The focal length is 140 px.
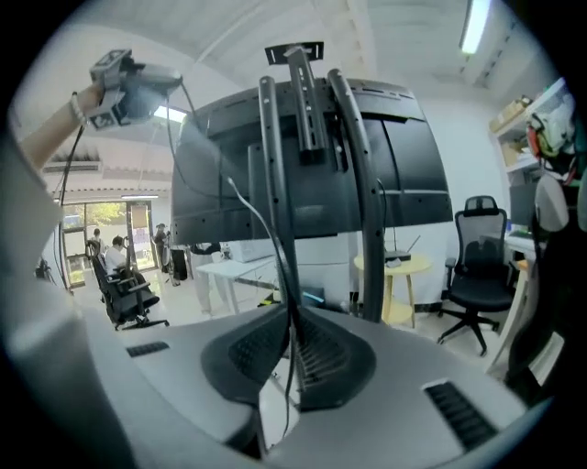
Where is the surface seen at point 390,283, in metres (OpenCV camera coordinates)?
(0.702, 0.367, 0.839)

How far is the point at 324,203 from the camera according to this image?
0.38m

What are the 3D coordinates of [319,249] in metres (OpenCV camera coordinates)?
(0.237, 0.150, 1.179)

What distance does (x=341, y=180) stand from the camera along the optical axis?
14.67 inches

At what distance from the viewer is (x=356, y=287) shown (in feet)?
4.20

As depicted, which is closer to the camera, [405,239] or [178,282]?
[405,239]

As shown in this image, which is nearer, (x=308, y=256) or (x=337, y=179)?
(x=337, y=179)

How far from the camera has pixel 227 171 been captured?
44.5 cm

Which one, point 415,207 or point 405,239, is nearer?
point 415,207

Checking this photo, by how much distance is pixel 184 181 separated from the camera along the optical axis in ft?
1.57

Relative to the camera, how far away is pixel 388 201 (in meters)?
0.38

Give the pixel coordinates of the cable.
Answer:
(259, 216)

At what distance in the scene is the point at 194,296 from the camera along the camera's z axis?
209.3 cm

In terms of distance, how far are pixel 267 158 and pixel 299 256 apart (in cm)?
103.2

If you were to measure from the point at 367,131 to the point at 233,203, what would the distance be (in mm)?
536

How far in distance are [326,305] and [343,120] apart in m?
1.31

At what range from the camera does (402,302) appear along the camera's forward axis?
975mm

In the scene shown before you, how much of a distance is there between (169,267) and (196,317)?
81.31 inches
